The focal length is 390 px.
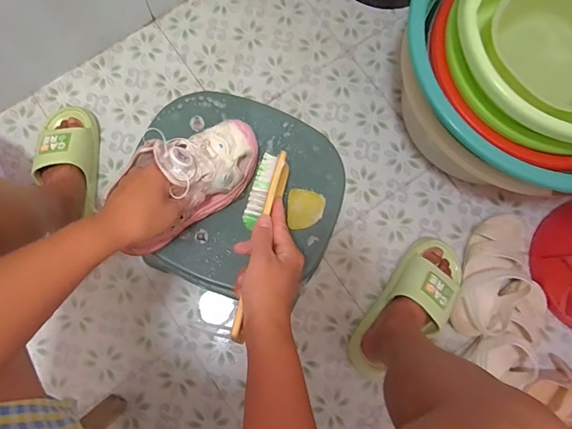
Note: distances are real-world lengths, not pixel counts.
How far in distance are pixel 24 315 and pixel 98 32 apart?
28.27 inches

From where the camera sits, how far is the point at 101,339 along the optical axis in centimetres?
70.7

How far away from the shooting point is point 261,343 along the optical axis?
0.329 meters

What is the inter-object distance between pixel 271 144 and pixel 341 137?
34.5cm

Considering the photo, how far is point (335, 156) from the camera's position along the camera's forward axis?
0.503 metres

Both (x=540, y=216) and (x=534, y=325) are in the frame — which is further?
(x=540, y=216)

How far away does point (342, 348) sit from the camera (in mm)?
739

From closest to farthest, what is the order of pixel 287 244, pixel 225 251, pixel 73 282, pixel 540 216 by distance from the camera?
pixel 73 282 < pixel 287 244 < pixel 225 251 < pixel 540 216

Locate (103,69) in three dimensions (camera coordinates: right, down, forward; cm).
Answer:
(-39.0, -31.0, 79.8)

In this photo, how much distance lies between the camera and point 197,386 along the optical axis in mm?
711

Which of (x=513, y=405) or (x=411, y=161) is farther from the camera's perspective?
(x=411, y=161)

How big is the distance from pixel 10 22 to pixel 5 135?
0.751ft

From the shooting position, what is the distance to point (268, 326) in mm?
333

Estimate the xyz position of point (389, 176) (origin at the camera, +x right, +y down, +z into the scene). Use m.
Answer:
(0.208, -0.077, 0.811)

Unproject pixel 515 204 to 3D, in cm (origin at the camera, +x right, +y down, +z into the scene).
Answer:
(45.5, -2.0, 82.2)

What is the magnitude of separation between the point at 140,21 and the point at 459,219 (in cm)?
78.4

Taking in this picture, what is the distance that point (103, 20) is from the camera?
766 millimetres

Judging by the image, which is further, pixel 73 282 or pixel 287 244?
pixel 287 244

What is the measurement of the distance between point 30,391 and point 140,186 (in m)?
0.237

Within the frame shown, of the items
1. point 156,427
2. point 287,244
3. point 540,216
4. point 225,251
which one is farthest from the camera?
point 540,216

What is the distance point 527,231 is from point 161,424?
80.5 cm

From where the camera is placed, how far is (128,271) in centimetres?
72.6

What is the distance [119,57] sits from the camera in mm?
815
